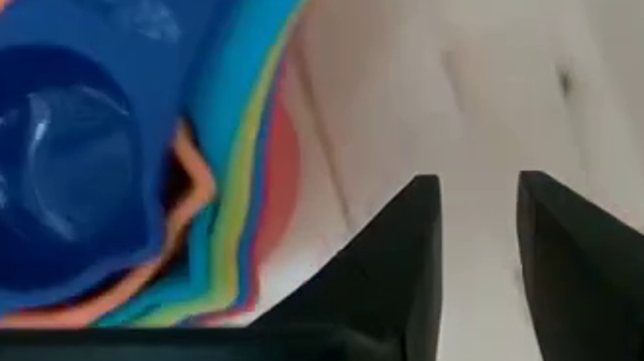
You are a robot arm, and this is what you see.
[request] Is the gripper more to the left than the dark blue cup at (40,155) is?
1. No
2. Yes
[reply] 1
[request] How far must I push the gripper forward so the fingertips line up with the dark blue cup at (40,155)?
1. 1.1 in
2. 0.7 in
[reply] 1
